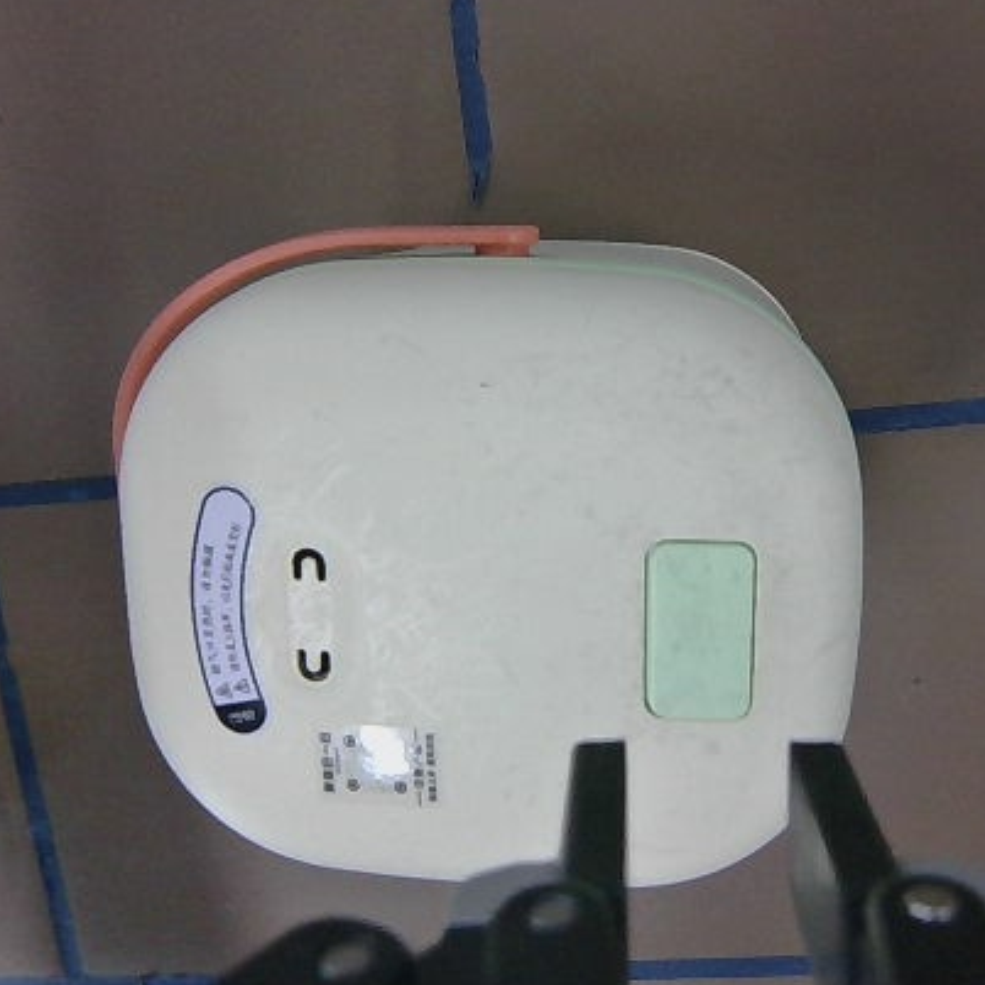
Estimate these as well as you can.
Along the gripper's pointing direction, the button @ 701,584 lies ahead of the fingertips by 10 cm.
